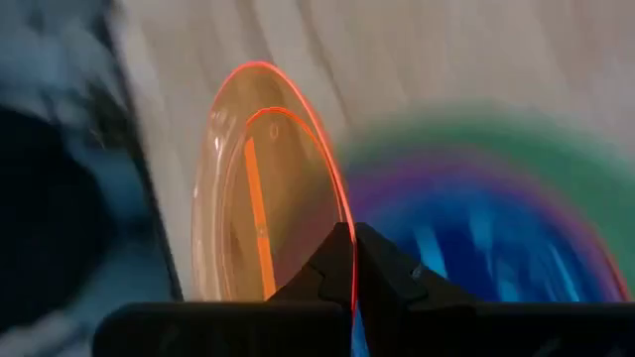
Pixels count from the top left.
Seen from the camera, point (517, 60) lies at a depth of 22 centimetres.
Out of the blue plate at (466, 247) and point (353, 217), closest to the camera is the blue plate at (466, 247).
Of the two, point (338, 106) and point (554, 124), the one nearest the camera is point (554, 124).
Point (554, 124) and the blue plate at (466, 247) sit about 10 centimetres from each other.
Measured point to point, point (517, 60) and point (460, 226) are 12 centimetres apart.
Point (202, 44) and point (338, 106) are 18 centimetres apart.
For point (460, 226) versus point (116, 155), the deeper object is point (116, 155).
